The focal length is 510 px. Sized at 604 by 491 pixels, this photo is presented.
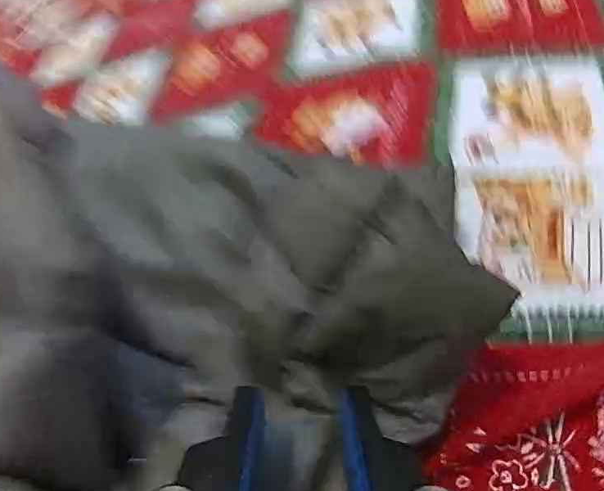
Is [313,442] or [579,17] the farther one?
[579,17]

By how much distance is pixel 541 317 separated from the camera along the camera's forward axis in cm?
16.8

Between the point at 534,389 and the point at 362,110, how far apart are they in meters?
0.163

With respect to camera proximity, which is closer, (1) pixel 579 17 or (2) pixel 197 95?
(1) pixel 579 17

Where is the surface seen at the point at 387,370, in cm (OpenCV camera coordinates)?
(2.5, 3.6, 14.0)

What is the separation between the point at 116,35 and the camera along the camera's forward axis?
1.424 ft

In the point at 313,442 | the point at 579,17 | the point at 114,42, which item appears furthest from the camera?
the point at 114,42

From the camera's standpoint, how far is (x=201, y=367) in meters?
0.154

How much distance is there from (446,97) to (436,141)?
31 mm

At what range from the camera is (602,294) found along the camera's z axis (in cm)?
16.1

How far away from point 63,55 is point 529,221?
18.93 inches

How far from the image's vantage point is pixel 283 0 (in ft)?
1.153

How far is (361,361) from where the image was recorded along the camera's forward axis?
142mm

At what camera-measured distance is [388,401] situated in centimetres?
13.8

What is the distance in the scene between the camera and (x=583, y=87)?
21.4 cm

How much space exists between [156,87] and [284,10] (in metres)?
0.109

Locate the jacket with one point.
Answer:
[95, 281]

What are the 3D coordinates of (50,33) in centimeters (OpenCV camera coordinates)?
(-30.9, -26.7, 53.1)
